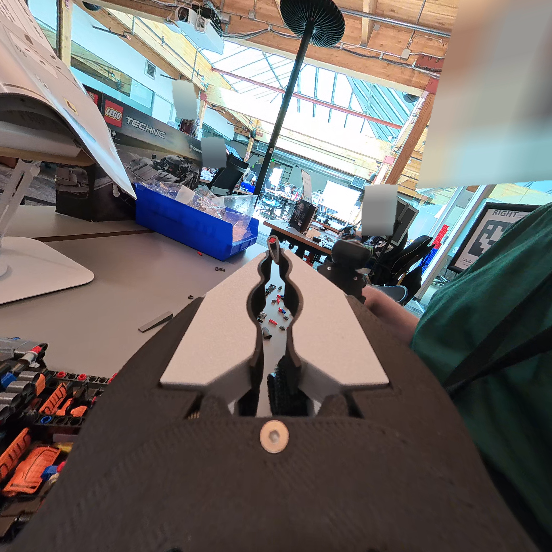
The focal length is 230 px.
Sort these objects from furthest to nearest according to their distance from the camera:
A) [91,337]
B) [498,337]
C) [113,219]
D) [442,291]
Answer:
[113,219], [442,291], [91,337], [498,337]

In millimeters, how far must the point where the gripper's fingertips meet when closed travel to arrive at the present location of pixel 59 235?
486

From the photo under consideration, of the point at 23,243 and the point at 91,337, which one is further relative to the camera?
the point at 23,243

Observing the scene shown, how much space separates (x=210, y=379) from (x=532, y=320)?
0.29 meters

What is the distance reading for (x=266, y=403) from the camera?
261mm

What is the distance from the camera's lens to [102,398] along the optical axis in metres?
0.06

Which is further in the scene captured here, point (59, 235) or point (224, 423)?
point (59, 235)

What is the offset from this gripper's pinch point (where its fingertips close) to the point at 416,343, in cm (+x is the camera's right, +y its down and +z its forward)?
(18.0, 10.2, 14.5)

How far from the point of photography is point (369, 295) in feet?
1.21

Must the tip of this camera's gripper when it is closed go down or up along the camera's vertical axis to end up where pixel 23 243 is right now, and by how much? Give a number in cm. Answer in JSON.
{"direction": "up", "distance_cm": 3.6}

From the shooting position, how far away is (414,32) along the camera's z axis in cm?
317.6

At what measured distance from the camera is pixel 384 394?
6.1cm

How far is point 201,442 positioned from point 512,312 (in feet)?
0.96

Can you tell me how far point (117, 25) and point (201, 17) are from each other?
3178 millimetres

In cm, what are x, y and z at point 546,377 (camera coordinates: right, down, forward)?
(21.4, 8.0, 18.3)

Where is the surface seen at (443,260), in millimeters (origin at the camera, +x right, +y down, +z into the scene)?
(2748, -247, 3794)

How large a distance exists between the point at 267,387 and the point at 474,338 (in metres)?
0.23

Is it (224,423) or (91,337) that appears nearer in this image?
(224,423)

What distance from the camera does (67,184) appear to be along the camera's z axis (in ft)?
1.61

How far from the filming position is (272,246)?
13.8 centimetres

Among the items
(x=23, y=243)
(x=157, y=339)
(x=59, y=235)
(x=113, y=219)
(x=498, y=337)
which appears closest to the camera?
(x=157, y=339)

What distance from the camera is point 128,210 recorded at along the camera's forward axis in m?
0.61

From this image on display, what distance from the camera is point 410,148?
352.2cm

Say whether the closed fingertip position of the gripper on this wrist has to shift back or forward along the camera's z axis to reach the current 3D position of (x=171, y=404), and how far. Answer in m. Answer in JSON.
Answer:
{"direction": "back", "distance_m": 0.093}

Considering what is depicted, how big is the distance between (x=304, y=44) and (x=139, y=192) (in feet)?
5.07

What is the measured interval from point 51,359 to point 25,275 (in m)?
0.16

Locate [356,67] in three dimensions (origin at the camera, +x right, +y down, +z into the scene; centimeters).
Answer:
(123.3, -316.9, 352.9)
